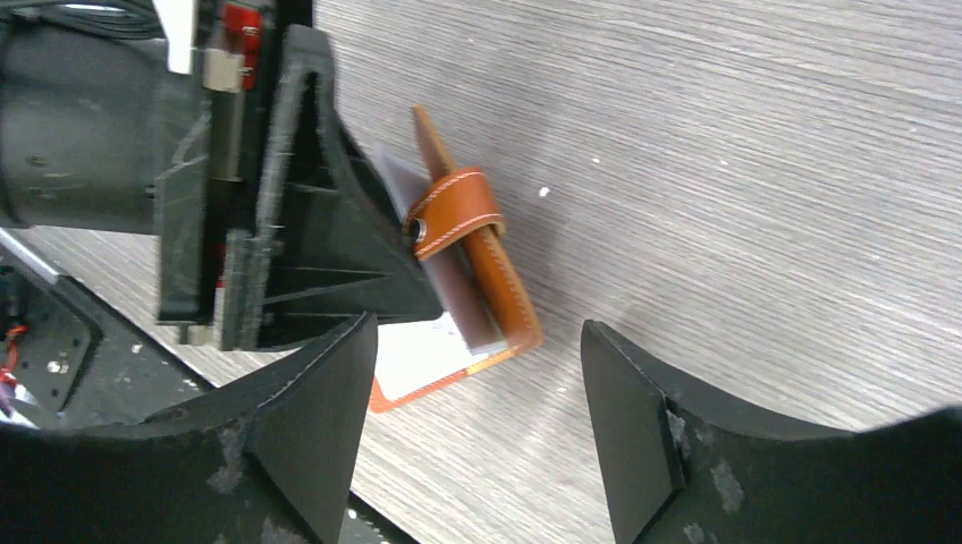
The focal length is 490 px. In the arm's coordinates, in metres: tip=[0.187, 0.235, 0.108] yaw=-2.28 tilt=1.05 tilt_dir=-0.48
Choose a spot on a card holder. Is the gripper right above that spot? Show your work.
Card holder: at (505, 278)
Where the gripper would land: (514, 330)
Gap right in the image ~ -0.001 m
Gap up in the image ~ 0.019 m
Image right, in the arm's axes = (cos(yaw), sin(yaw)) = (cos(-2.28), sin(-2.28)) = (-0.651, -0.759)
Image up, in the arm's axes = (-sin(yaw), cos(yaw)) = (0.759, -0.651)
Move = gap right * image right + gap up * image up = -0.001 * (-0.651, -0.759) + 0.019 * (0.759, -0.651) = (0.015, -0.012) m
Goal = tip + move = (0.187, 0.235) + (0.015, -0.012) = (0.202, 0.223) m
Distance to move = sqrt(0.015**2 + (-0.012)**2) = 0.019 m
Lined up (within 0.02 m)? 0.019 < 0.02, so yes
